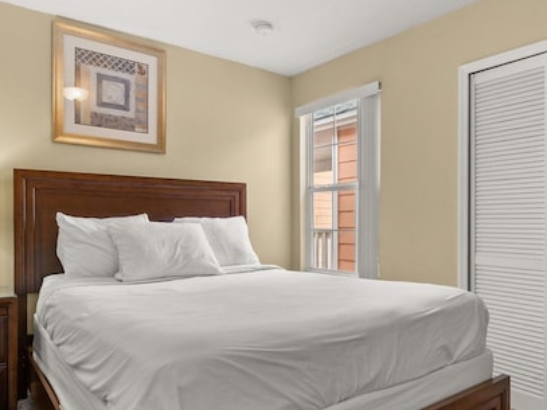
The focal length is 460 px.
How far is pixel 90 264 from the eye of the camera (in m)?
2.79

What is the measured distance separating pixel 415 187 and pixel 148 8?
224cm

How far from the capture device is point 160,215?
11.6 ft

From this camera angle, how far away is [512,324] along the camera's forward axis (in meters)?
2.88

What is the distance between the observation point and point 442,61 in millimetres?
3312

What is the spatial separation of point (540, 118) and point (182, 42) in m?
2.60

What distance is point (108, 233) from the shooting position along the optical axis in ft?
9.53

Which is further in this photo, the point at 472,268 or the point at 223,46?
the point at 223,46

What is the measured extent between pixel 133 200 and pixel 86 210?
35 cm

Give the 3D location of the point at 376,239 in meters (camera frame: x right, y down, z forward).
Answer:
(0.83, 0.29, 3.71)

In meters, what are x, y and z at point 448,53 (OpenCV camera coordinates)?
(1.20, -1.04, 3.28)

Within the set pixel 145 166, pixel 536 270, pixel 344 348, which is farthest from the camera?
pixel 145 166

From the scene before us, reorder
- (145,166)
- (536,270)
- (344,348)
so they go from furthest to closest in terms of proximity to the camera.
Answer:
(145,166), (536,270), (344,348)

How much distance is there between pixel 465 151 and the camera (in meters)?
3.16

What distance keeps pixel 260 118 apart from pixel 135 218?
5.59ft

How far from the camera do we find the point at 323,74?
4.22 meters

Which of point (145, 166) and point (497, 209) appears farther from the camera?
point (145, 166)

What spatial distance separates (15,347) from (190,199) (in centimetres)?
169

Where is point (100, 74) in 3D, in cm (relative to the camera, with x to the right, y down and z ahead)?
(-126, -94, 338)

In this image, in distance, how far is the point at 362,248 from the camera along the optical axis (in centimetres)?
383

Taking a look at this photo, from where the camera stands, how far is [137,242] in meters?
2.79

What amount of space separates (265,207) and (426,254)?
5.16 ft

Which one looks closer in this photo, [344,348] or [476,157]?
[344,348]
